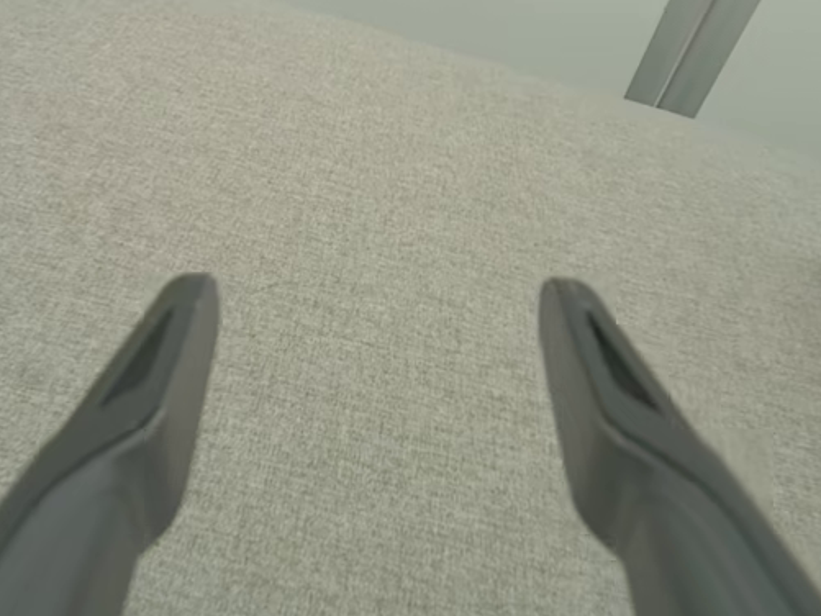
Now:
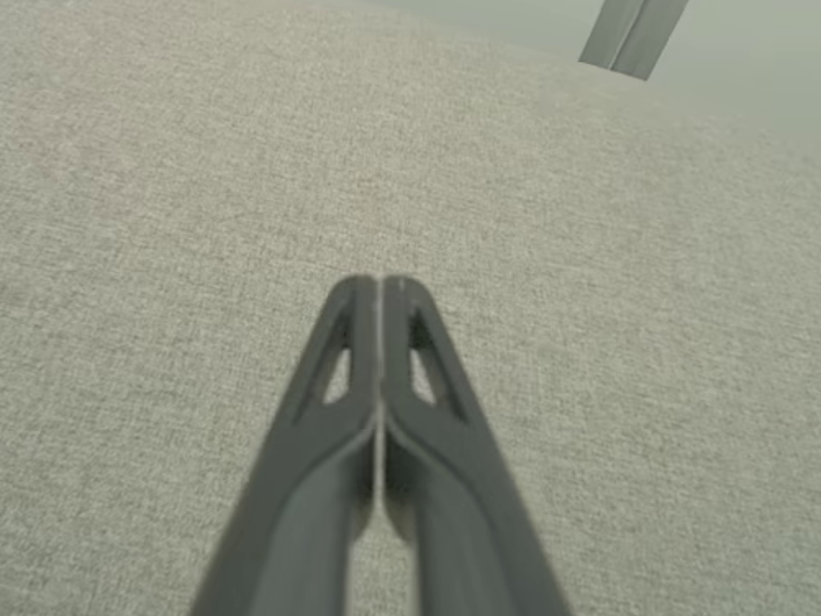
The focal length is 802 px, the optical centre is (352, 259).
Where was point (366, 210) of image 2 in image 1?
[406, 279]
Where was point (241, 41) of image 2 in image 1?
[280, 87]
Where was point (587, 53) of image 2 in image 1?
[638, 80]
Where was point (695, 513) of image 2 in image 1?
out of view
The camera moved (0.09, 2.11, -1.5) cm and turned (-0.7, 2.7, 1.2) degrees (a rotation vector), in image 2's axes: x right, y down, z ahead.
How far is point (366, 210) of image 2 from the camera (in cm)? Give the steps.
In image 1: (406, 279)
Lens distortion: small
With the camera's turn undone = (406, 279) rotated by (0.7, -2.7, -1.2) degrees = (368, 268)
Disparity in y = 268 - 210 = 58 px
Pixels from centre = 268 - 259 = 9 px
Depth = (focal length * move down - pixels from centre * move ahead) / disparity = (802 * 2.11 - 9 * (-1.5)) / 58 = (1692.22 - (-13.5)) / 58 = 1705.72 / 58 = 29.4 cm
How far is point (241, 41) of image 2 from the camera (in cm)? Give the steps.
In image 1: (280, 87)
Lens distortion: small
With the camera's turn undone = (280, 87) rotated by (0.7, -2.7, -1.2) degrees = (238, 78)
Disparity in y = 78 - 41 = 37 px
Pixels from centre = 78 - 259 = -181 px
Depth = (focal length * move down - pixels from centre * move ahead) / disparity = (802 * 2.11 - (-181) * (-1.5)) / 37 = (1692.22 - 271.5) / 37 = 1420.72 / 37 = 38.4 cm
